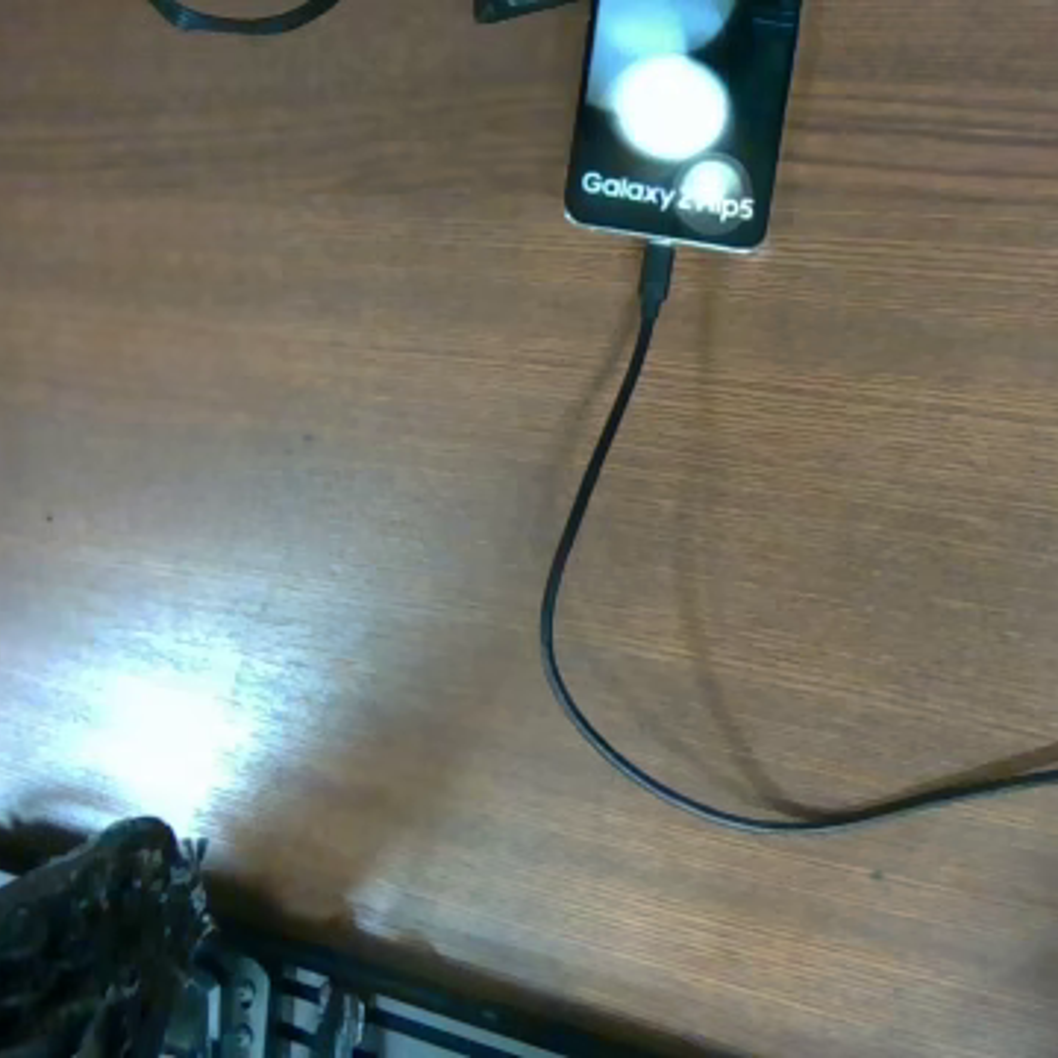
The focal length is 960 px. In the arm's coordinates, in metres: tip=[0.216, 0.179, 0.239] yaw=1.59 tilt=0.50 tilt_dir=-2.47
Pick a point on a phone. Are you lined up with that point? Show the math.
Phone: pixel (680, 116)
Spot straight below the gripper: (881, 605)
Gap right in the picture ≈ -0.071 m
Gap up in the picture ≈ 0.172 m
Picture right, in the arm's axes = (cos(yaw), sin(yaw)) = (cos(1.59), sin(1.59)) = (-0.019, 1.000)
Picture up, in the arm's axes = (-sin(yaw), cos(yaw)) = (-1.000, -0.019)
Move = gap right * picture right + gap up * picture up = -0.071 * (-0.019, 1.000) + 0.172 * (-1.000, -0.019) = (-0.171, -0.074) m
Goal = tip + move = (0.216, 0.179) + (-0.171, -0.074) = (0.045, 0.105) m
Distance to move = sqrt((-0.171)^2 + (-0.074)^2) = 0.186 m
Lined up (within 0.02 m)? 0.186 >= 0.02, so no
